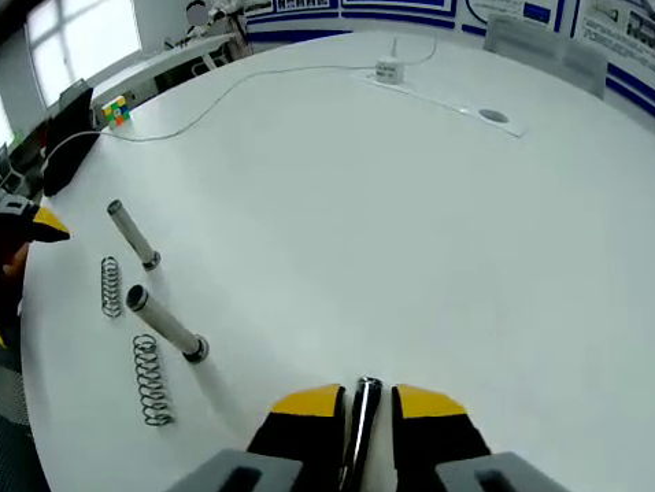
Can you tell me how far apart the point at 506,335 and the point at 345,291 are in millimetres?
93

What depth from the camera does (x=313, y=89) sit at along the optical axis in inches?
15.07

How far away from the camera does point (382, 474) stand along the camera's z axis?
0.309ft

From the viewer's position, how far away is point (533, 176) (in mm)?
214

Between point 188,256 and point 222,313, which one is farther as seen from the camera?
point 188,256

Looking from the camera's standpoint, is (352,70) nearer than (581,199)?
No

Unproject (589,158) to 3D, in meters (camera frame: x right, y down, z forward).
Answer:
(0.321, -0.115, 0.236)

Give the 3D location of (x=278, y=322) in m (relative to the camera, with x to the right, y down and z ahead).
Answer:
(-0.027, 0.041, 0.151)

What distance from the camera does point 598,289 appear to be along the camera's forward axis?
13.0cm

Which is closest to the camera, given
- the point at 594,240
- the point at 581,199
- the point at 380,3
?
the point at 594,240

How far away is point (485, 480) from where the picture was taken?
0.145ft

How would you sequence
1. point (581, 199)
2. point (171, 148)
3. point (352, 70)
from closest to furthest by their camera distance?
1. point (581, 199)
2. point (171, 148)
3. point (352, 70)

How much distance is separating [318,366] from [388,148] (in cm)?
20.1

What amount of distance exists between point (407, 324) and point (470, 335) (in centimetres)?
3.4

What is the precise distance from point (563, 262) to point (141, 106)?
0.817m

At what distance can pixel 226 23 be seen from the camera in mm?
1692

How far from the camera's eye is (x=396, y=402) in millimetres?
92

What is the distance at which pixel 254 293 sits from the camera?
0.165 meters

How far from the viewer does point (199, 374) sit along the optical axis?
0.441 feet

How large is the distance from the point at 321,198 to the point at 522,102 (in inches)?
15.46

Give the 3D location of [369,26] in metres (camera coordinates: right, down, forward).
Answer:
(0.290, -1.955, 2.011)

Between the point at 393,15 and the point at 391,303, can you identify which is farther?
the point at 393,15

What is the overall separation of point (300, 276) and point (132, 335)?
123 mm
